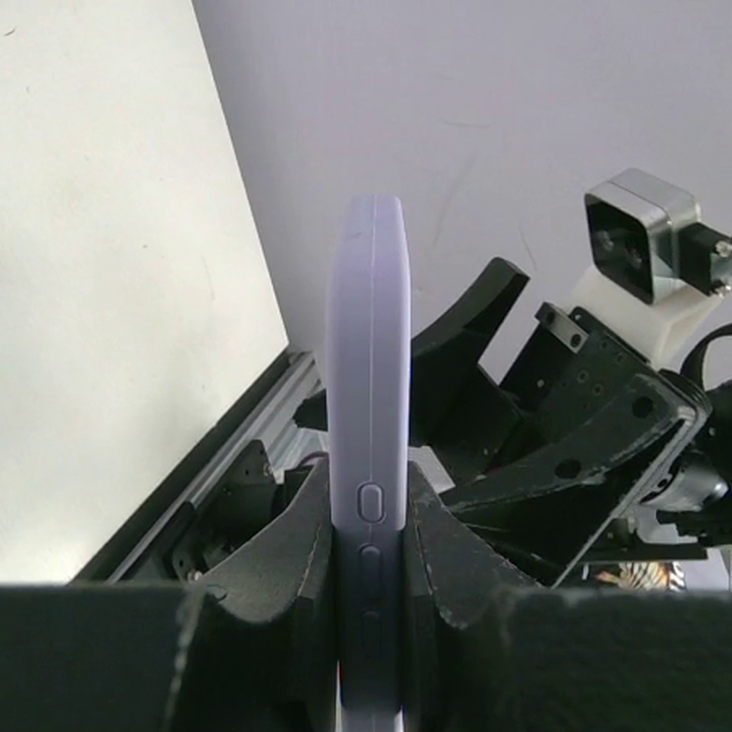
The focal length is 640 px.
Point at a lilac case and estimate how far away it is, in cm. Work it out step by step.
Pixel: (369, 294)
Opposite edges: (332, 485), (404, 485)
Span in the image = 404 - 332 = 72 px
Actual span ≈ 1.1 cm
Distance from the camera = focal length · actual span / span in the image = 640 · 1.1 / 72 = 9.8 cm
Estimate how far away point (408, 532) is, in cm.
9.9
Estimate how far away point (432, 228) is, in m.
0.758
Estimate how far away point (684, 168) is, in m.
0.668
